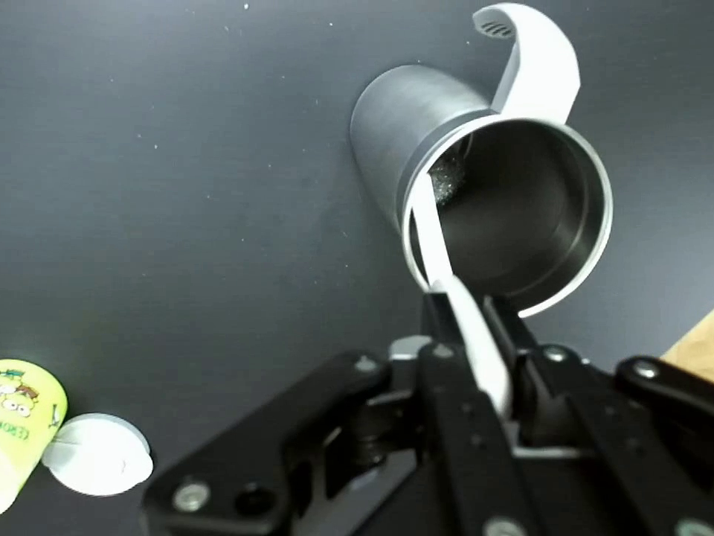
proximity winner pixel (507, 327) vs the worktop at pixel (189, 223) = pixel (507, 327)
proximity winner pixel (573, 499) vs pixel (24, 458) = pixel (573, 499)
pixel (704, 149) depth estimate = 0.45 m
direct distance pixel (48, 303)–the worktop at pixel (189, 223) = 0.14 m
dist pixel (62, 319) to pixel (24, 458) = 0.11 m
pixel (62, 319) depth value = 0.46 m
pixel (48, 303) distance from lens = 0.46 m
